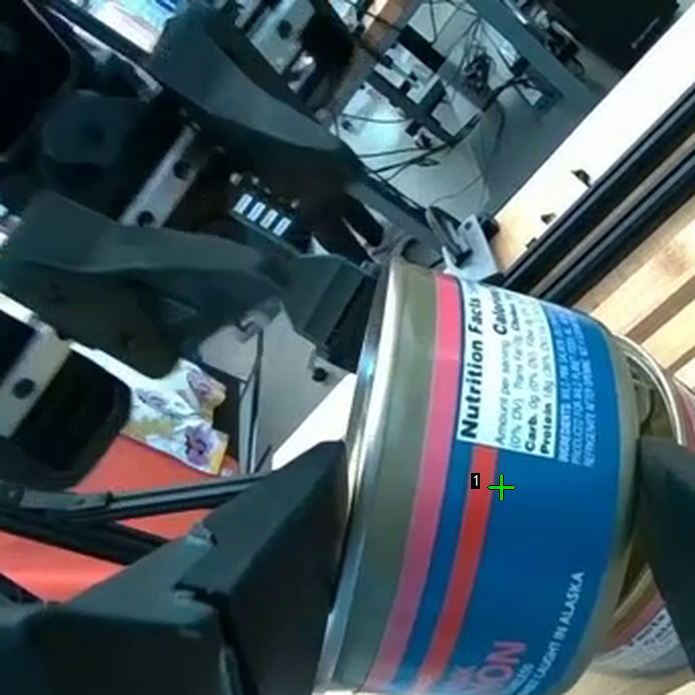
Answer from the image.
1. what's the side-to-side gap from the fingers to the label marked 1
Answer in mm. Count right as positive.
+1
